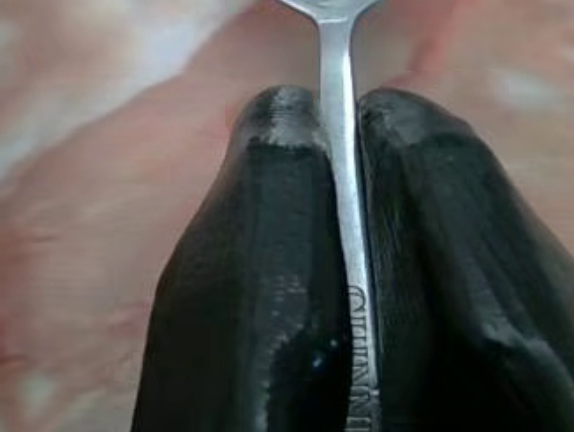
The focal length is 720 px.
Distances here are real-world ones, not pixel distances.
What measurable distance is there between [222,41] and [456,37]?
0.159 ft

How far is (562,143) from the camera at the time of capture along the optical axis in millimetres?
133

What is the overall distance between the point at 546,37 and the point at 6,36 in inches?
4.43

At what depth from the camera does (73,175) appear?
0.120 meters

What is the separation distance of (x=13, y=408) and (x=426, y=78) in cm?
9.4

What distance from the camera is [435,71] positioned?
0.463 feet

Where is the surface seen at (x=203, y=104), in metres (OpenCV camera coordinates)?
(-0.016, -0.021, 0.132)

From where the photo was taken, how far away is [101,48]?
139 millimetres

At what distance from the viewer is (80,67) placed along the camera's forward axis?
0.136 metres

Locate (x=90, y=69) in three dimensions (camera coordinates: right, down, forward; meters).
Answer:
(-0.039, -0.029, 0.135)

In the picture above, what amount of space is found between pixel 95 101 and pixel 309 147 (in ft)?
0.226

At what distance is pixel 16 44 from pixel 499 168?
0.104 m

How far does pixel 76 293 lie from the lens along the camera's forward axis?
107mm

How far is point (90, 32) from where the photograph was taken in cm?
14.2

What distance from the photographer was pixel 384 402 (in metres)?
0.074

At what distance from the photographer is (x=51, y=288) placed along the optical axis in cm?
10.7

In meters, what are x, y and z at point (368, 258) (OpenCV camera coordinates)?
(0.009, 0.005, 0.082)
